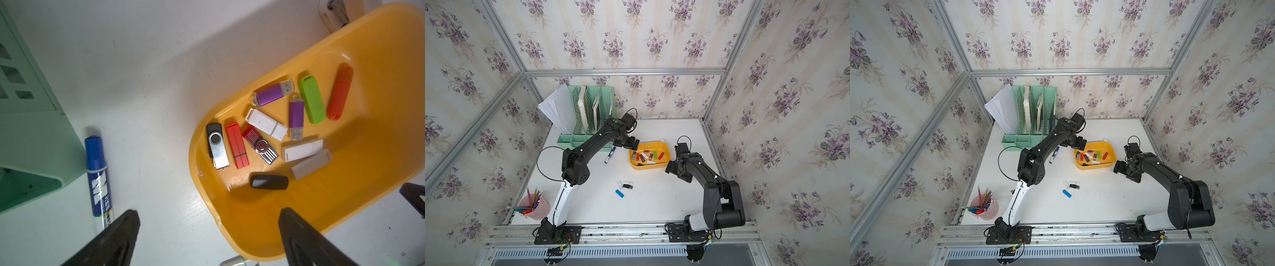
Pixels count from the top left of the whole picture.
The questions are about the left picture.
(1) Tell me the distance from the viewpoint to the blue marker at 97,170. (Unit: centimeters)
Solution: 16.1 centimeters
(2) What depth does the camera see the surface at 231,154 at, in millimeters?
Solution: 191 millimeters
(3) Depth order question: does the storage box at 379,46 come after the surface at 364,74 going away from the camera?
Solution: No
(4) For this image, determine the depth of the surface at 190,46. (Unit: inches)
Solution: 6.5 inches
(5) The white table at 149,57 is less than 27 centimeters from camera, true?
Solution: Yes
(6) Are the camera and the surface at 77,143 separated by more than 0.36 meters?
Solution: No
